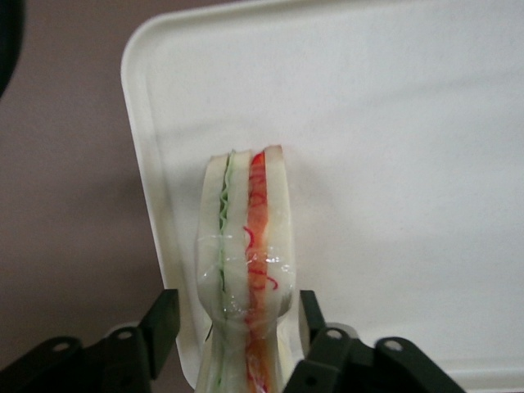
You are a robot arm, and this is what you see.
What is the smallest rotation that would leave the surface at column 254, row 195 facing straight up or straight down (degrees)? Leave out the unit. 57
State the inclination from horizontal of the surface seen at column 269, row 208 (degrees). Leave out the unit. 51
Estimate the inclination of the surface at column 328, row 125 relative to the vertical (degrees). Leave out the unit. 89
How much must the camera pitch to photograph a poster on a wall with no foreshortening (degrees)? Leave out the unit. 77
